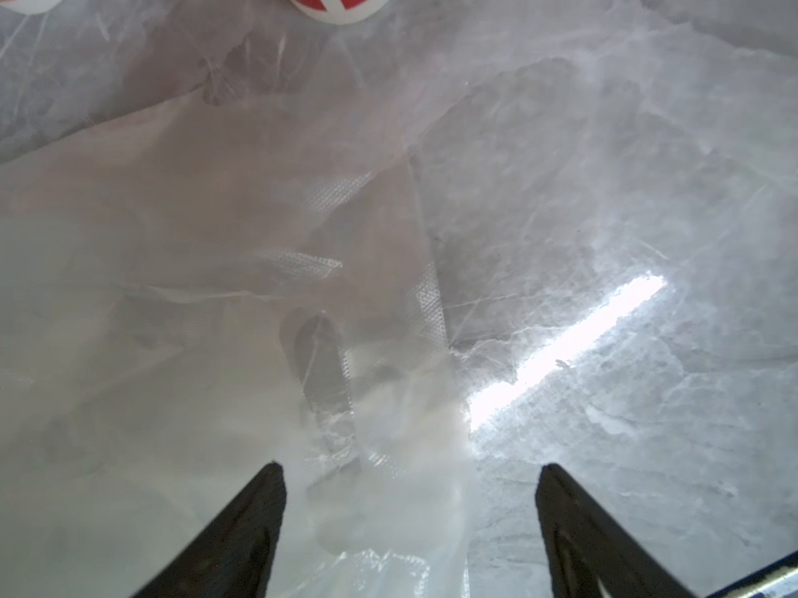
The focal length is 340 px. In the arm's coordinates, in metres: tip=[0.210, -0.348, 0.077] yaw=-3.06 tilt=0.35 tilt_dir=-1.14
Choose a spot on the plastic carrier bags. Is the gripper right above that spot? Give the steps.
Plastic carrier bags: at (245, 258)
Spot straight below the gripper: (427, 387)
Offset right in the image ≈ -0.089 m
Offset up in the image ≈ 0.057 m
Image right, in the arm's axes = (cos(yaw), sin(yaw)) = (cos(-3.06), sin(-3.06)) = (-0.997, -0.082)
Image up, in the arm's axes = (-sin(yaw), cos(yaw)) = (0.082, -0.997)
Move = offset right × image right + offset up × image up = -0.089 × (-0.997, -0.082) + 0.057 × (0.082, -0.997) = (0.093, -0.050) m
New position = tip + move = (0.210, -0.348) + (0.093, -0.050) = (0.303, -0.398) m
Distance to move = √(0.093² + (-0.050)²) = 0.106 m
Lined up (within 0.02 m)? 0.106 ≥ 0.02, so no
